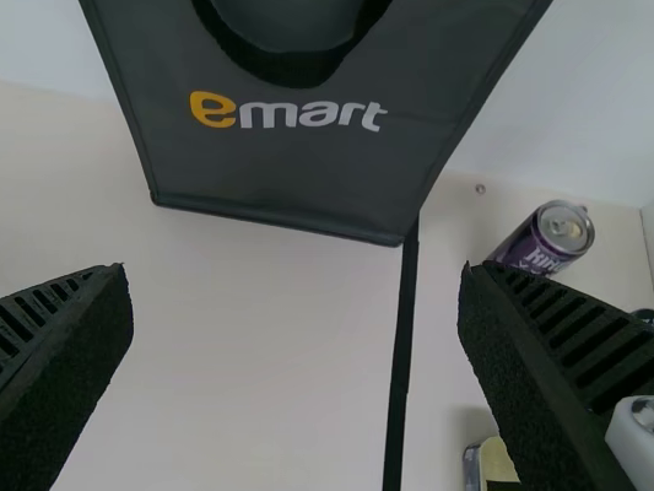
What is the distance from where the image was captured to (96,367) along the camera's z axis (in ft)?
0.318

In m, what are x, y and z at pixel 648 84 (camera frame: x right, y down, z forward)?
(0.319, -0.160, 0.472)

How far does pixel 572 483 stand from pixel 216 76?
1.087 feet

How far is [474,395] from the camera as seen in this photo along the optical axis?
19.74 inches

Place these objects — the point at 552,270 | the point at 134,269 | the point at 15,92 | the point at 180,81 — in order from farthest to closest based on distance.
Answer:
the point at 15,92, the point at 134,269, the point at 552,270, the point at 180,81

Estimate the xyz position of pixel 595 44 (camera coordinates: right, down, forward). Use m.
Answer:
(0.249, -0.186, 0.442)

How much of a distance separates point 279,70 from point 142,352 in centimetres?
31.6

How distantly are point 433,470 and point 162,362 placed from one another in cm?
28.4

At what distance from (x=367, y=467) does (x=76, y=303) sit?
421mm

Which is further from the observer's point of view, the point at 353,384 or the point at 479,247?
the point at 479,247

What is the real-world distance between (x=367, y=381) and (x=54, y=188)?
406mm

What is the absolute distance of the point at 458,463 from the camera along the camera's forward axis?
469 mm

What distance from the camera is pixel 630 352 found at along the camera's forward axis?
77 millimetres

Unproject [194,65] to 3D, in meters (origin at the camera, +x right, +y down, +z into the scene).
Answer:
(-0.092, -0.125, 0.333)

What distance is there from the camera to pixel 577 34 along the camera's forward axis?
43.5 cm

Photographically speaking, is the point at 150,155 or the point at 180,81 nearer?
the point at 180,81

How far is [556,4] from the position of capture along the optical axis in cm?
41.3

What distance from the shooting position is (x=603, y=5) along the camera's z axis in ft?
1.338

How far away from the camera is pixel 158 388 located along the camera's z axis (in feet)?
1.516

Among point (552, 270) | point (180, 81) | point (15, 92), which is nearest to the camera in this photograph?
point (180, 81)

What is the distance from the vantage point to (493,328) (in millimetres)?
94

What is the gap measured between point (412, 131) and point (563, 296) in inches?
12.61

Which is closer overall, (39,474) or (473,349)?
(39,474)
